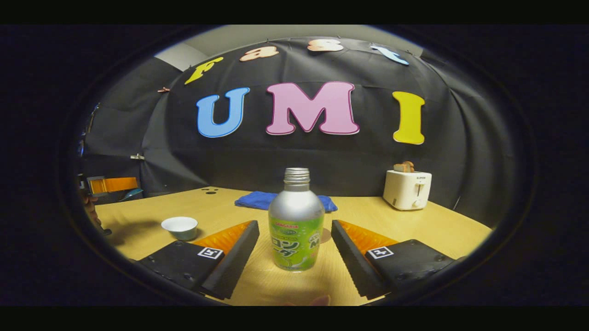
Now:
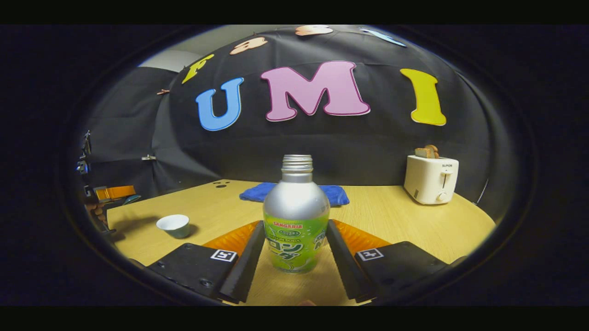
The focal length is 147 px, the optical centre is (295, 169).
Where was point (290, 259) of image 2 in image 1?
moved
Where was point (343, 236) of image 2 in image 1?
on the gripper
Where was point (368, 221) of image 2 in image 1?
hidden
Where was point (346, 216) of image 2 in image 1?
hidden
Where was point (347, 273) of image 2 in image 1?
on the gripper
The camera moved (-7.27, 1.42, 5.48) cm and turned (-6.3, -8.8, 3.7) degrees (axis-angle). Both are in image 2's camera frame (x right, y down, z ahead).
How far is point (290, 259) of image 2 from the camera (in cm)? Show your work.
Same point in image 1: it moved, so can't triangulate
Estimated depth ~ 12.8 cm
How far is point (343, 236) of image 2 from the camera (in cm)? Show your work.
Same point in image 1: it moves with the camera, so can't triangulate
Estimated depth ~ 11.0 cm
